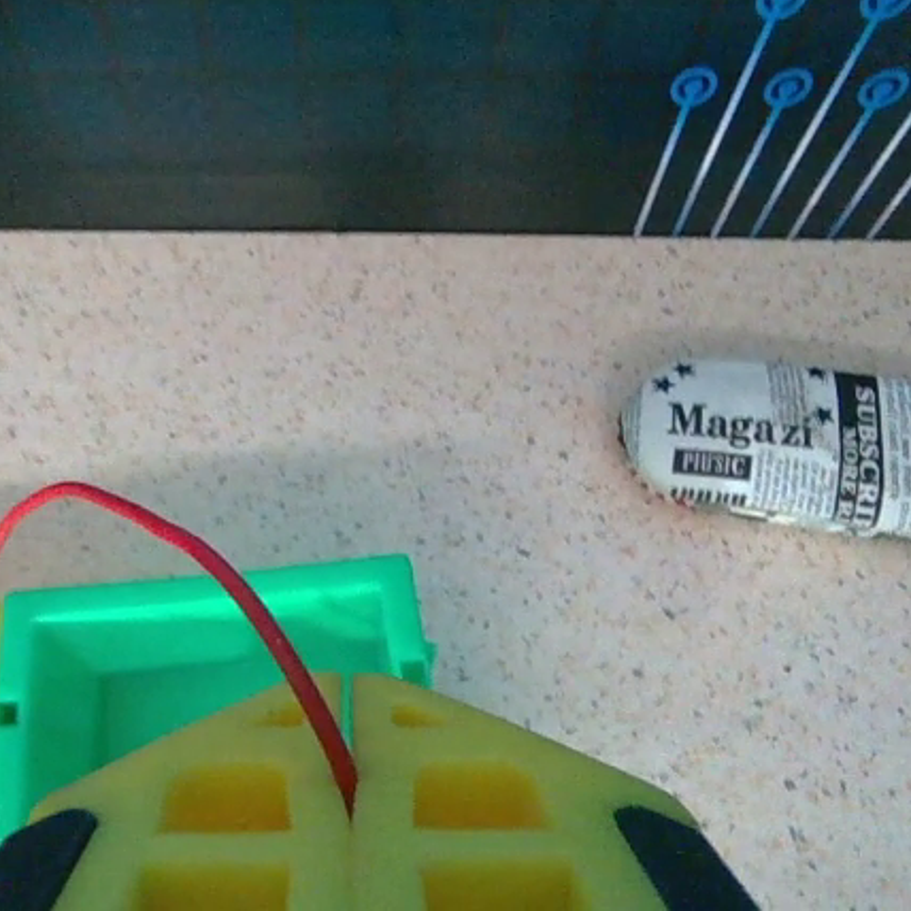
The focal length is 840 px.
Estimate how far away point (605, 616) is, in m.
0.313
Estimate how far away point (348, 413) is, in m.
0.358
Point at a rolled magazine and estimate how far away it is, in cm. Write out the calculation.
Location: (826, 452)
Edges: (813, 526), (832, 370)
Size in pixels = sqrt((832 - 813)**2 + (526 - 370)**2) = 157 px
True size ~ 6.0 cm
Distance from the camera = focal length * true size / size in pixels = 840 * 6.0 / 157 = 32.1 cm
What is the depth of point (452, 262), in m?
0.397
